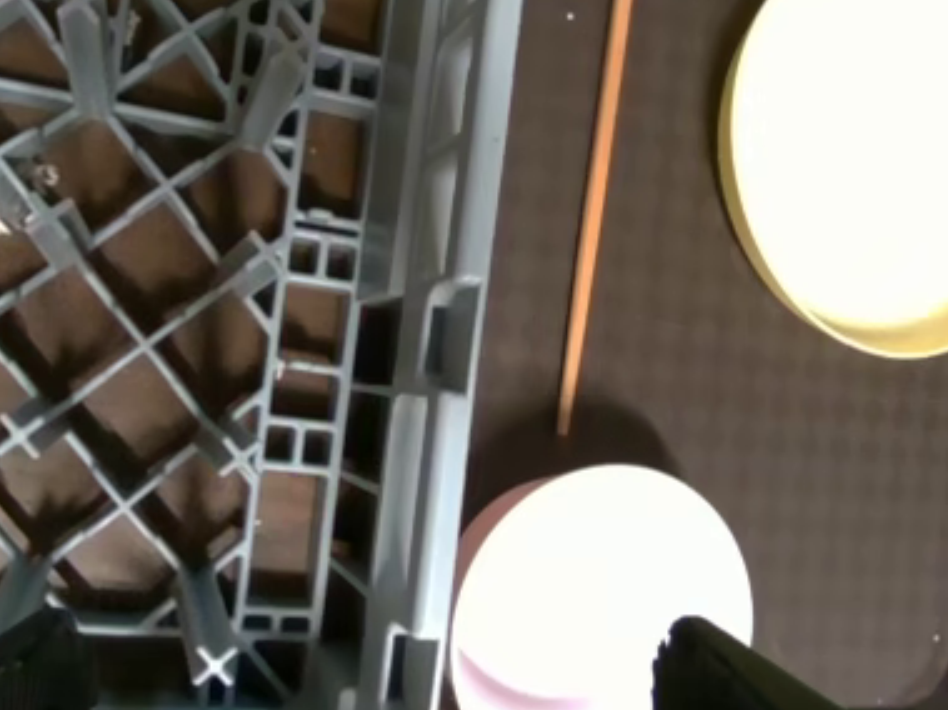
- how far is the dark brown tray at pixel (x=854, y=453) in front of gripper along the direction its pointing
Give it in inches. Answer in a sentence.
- The remaining forward travel before the fingers are even with the dark brown tray at pixel (x=854, y=453) is 9.7 in.
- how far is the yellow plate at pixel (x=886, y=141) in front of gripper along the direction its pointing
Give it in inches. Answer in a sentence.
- The remaining forward travel before the fingers are even with the yellow plate at pixel (x=886, y=141) is 12.2 in.
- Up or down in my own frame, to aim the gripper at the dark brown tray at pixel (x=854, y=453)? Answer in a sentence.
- In the gripper's frame, pointing straight at the dark brown tray at pixel (x=854, y=453) requires the gripper to move down.
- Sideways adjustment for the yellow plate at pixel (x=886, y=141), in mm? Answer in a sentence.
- Compared with the fingertips, the yellow plate at pixel (x=886, y=141) sits off to the side by 236 mm right.
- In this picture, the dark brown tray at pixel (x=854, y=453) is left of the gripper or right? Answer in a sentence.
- In this image, the dark brown tray at pixel (x=854, y=453) sits on the gripper's right.
